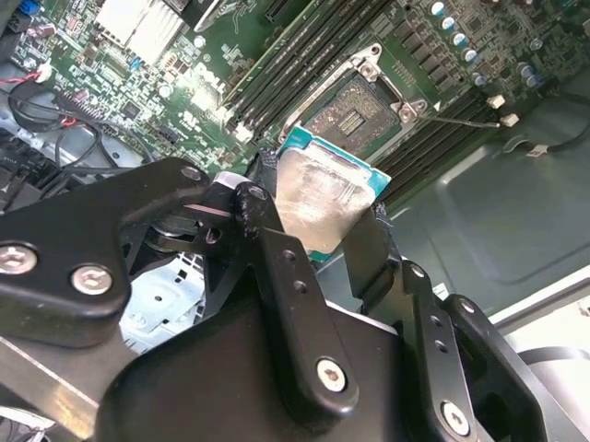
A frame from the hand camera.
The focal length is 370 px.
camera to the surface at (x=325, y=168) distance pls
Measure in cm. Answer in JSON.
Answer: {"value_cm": 13.9}
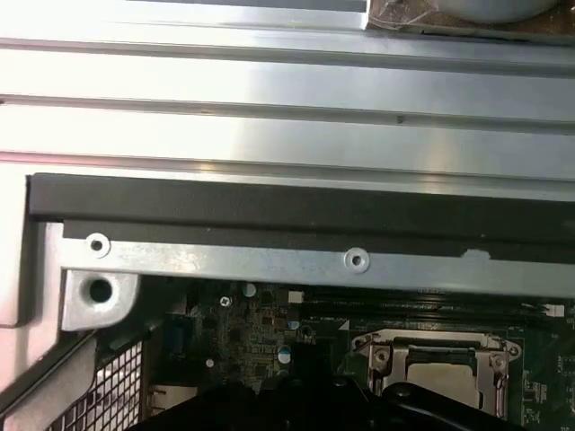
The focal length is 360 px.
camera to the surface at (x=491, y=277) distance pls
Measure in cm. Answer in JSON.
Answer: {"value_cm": 6.8}
